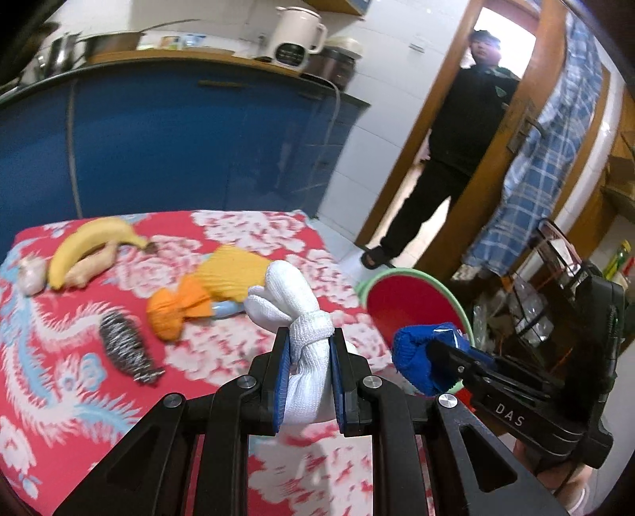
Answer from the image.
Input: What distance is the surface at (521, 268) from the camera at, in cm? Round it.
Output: Depth: 94 cm.
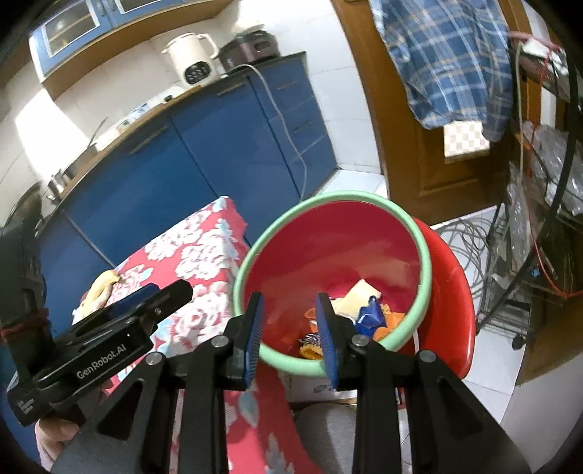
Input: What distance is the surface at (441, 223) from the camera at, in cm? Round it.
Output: Depth: 75 cm.
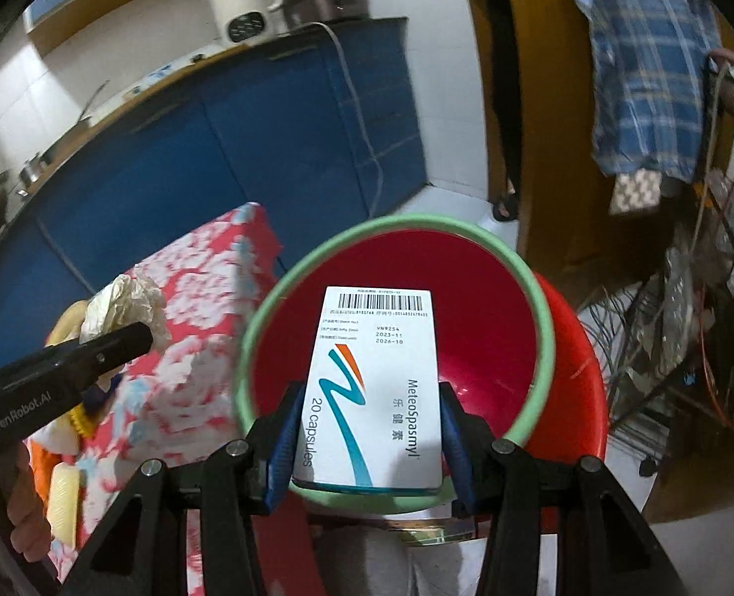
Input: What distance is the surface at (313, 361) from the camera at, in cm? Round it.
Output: Depth: 11 cm.
